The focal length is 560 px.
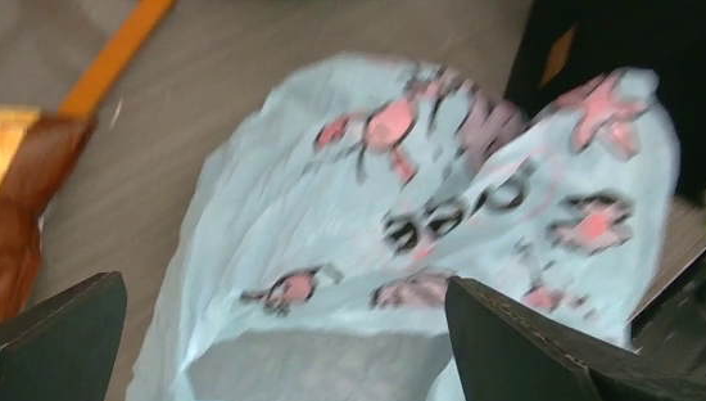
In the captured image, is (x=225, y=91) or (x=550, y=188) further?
(x=225, y=91)

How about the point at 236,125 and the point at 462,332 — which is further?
the point at 236,125

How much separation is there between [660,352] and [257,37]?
430mm

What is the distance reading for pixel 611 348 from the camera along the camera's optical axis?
0.326 ft

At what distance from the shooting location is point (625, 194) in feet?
1.075

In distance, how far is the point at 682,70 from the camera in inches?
16.59

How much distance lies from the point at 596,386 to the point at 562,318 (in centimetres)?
25.6

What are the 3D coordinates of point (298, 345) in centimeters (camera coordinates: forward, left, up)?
(39.6, 4.0, -10.4)

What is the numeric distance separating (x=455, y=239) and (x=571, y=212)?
0.228 ft

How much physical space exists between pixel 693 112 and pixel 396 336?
0.938 feet

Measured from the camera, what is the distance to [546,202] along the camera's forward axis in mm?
318

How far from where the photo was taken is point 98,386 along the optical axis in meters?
0.122

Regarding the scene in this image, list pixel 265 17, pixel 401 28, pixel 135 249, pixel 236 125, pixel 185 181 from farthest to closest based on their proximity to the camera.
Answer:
pixel 401 28 → pixel 265 17 → pixel 236 125 → pixel 185 181 → pixel 135 249

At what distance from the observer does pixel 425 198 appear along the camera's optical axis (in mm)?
317

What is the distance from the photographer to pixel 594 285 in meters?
0.325

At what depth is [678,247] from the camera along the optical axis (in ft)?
1.716

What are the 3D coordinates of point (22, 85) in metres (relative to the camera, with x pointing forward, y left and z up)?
(0.409, 0.258, 0.090)

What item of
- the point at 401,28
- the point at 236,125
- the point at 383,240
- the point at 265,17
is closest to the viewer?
the point at 383,240

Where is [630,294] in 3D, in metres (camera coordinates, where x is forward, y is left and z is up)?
(0.336, -0.159, -0.055)

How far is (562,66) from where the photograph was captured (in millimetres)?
517

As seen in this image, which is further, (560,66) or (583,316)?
(560,66)

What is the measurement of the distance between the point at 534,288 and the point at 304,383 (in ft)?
0.560

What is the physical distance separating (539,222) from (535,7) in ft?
1.150
